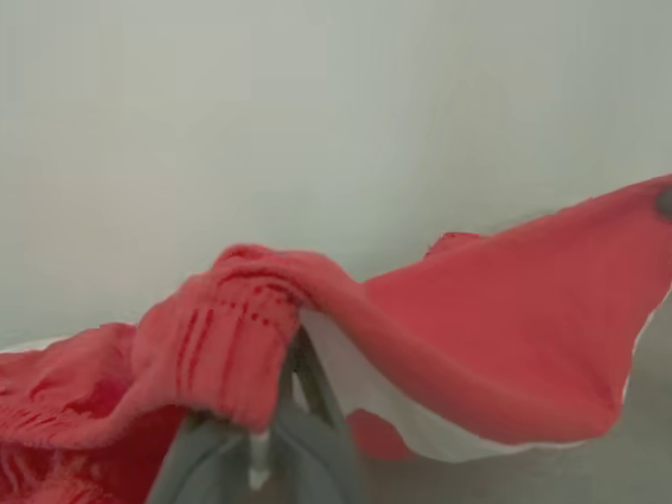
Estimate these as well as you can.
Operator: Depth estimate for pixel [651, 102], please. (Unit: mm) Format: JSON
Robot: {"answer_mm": 907}
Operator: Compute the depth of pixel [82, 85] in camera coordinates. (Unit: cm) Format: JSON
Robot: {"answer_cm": 36.6}
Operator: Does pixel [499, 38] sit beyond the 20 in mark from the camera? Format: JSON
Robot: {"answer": true}
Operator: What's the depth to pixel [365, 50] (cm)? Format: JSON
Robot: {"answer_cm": 52.1}
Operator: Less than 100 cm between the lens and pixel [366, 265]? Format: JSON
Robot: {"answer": true}
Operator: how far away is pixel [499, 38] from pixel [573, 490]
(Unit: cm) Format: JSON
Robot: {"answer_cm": 50.7}
